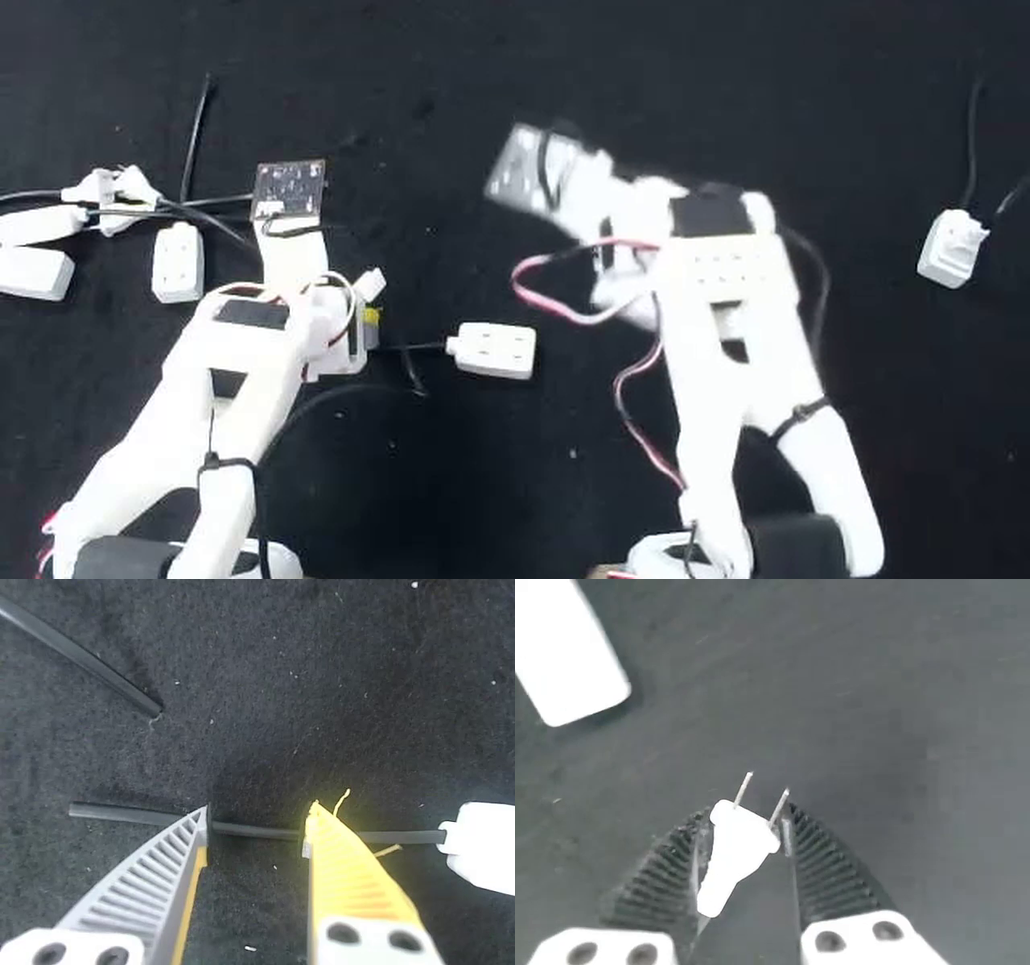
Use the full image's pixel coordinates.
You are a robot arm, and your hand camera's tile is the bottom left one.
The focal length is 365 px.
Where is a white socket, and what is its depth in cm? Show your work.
Location: (483, 849)
Endpoints: (476, 802), (476, 885)
Size in pixels = 885 - 802 = 83 px
True size ~ 3.0 cm
Depth = focal length * true size / size in pixels = 365 * 3.0 / 83 = 13.2 cm
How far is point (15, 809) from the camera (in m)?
0.129
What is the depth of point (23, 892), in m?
0.132
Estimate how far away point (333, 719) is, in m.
0.138
